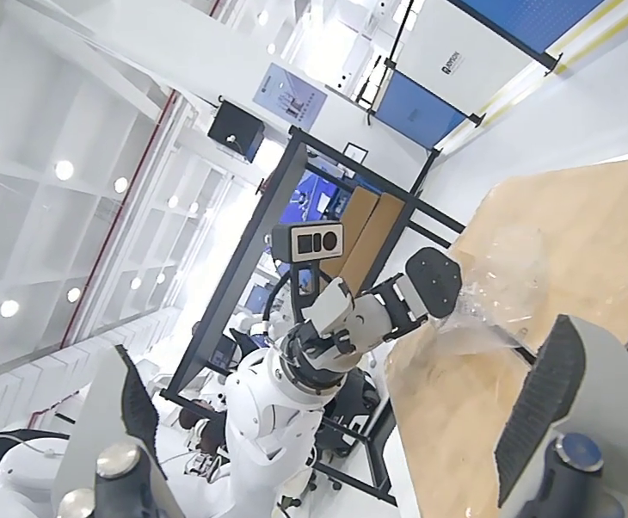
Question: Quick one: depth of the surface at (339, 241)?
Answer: 41.1 cm

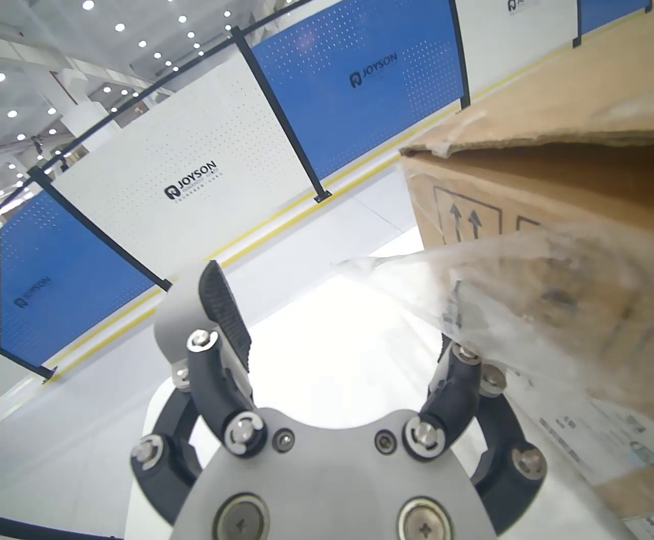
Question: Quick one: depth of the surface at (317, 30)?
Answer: 147.2 cm

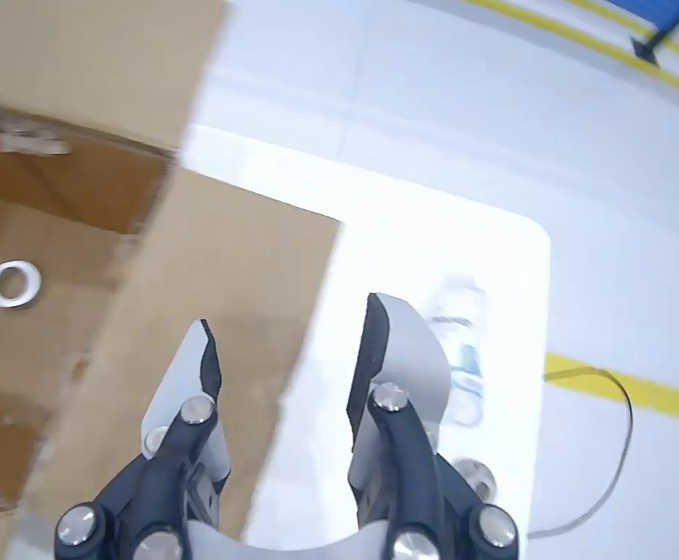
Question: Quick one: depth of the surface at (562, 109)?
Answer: 153.3 cm

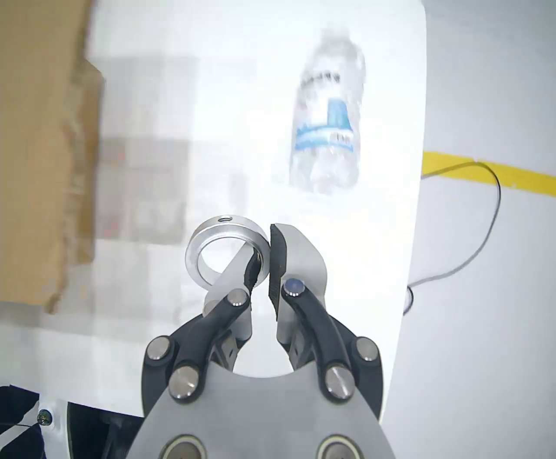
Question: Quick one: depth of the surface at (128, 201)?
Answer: 25.7 cm

